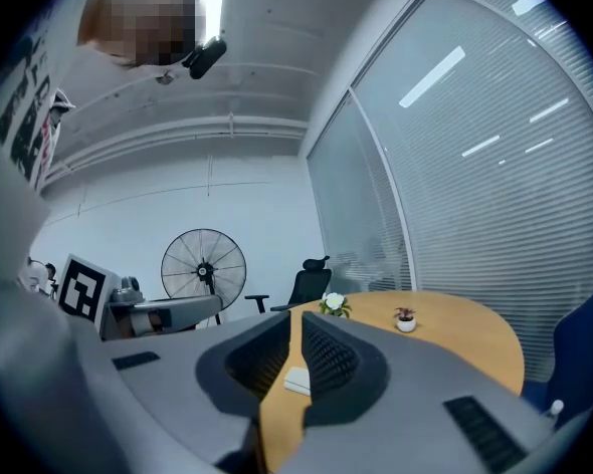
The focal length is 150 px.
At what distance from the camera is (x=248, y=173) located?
200.6 centimetres

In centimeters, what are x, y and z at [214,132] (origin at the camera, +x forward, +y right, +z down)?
(155.9, -103.8, -132.2)

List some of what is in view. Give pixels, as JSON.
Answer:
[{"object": "case", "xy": [298, 384]}]

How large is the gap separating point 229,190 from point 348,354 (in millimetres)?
2164

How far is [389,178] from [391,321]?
828mm

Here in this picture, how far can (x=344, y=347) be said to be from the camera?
2.55 inches

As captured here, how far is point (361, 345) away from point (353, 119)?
5.016 feet

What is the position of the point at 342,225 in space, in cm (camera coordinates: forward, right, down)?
(144.7, 44.9, -11.4)

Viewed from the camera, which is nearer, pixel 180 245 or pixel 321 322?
pixel 321 322

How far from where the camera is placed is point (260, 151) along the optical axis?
83.95 inches

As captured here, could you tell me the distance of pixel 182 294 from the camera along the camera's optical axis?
115.6 centimetres

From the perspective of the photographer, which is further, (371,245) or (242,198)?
(242,198)

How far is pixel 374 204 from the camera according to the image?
103.1cm

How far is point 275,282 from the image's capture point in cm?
178.4

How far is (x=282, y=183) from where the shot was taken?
2.081 meters

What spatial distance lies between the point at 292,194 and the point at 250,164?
77.7cm

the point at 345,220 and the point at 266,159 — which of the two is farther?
the point at 266,159

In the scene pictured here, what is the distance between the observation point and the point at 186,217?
66.83 inches
